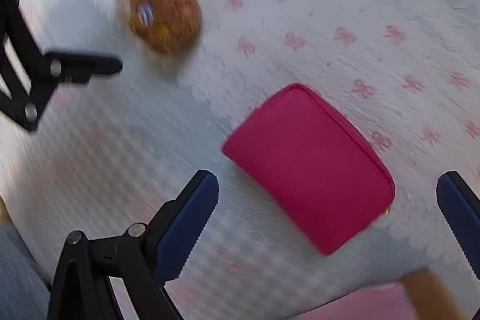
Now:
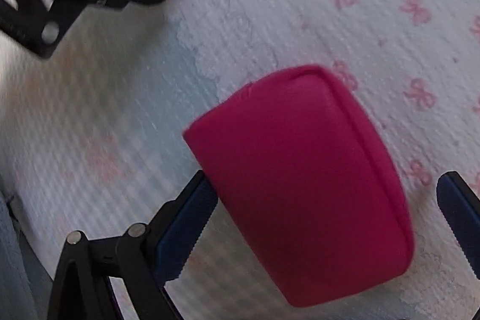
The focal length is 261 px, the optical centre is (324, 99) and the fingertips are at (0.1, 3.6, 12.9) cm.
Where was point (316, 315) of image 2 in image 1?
[349, 283]
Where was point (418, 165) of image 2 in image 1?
[377, 135]
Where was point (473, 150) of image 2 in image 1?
[413, 113]
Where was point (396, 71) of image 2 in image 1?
[343, 79]
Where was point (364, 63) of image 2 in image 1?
[321, 80]
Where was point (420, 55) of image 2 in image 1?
[355, 63]
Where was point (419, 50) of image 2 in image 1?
[353, 61]
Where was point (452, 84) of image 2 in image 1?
[383, 75]
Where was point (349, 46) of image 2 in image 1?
[308, 73]
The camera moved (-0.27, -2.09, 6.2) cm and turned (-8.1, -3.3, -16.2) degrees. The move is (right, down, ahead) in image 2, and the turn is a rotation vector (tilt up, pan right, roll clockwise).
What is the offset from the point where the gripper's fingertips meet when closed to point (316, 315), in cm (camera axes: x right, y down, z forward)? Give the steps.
In image 1: (349, 283)
Lens distortion: too large to triangulate
Depth ≈ 13.2 cm
Right of the camera ≈ -0.5 cm
Down from the camera ≈ 14.7 cm
Offset = (right, down, depth) - fingertips = (-0.5, 14.7, 13.2) - (0.1, 3.6, 12.9) = (-0.6, 11.1, 0.3) cm
If I closed now, would that point be between the fingertips? no
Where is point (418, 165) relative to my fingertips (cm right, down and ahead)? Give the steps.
In image 1: (377, 135)
Lens distortion: small
Without the rotation = (377, 135) rotated by (8.1, 3.3, 16.2) degrees = (385, 114)
Disparity in y = 114 - 165 = -51 px
Pixels from centre = 114 - 99 = 15 px
Depth = (focal length × move down - pixels from centre × move ahead) / disparity = (261 × (-2.09) - 15 × 6.2) / (-51) = (-545.49 - 93) / (-51) = -638.49 / (-51) = 12.5 cm
Right of the camera ≈ 4.8 cm
Down from the camera ≈ 3.4 cm
Offset = (right, down, depth) - fingertips = (4.8, 3.4, 12.5) - (0.1, 3.6, 12.9) = (4.7, -0.2, -0.4) cm
If I closed now, would that point be between the fingertips? maybe
